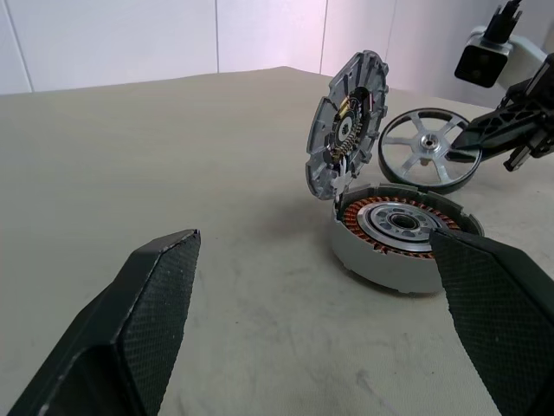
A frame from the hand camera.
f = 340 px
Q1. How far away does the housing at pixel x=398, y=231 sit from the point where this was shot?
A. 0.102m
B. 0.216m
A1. B.

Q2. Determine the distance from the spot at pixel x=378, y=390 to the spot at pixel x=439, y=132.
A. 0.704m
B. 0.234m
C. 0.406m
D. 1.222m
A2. B.

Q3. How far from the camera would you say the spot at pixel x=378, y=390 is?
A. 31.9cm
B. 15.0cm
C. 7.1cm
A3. B.

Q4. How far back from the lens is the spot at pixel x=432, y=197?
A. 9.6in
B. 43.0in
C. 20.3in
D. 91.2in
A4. A.

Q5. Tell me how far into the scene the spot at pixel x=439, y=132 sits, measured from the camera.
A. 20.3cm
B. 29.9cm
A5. B.

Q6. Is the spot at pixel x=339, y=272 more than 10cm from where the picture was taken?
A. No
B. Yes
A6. B.

